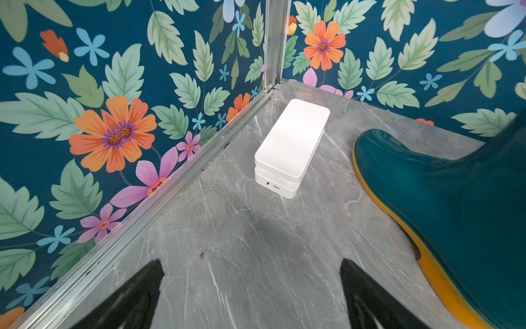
How much do I need to move up or down, in my own frame, to center the gripper on the sole near (457, 305)?
(A) 107 mm up (B) 107 mm down
B
The boot near (455, 203) sits on which side of the fingers, left or right?
(A) left (B) right
B
If the gripper were to line up with the sole near (457, 305), would it shift left or right?
(A) left (B) right
B
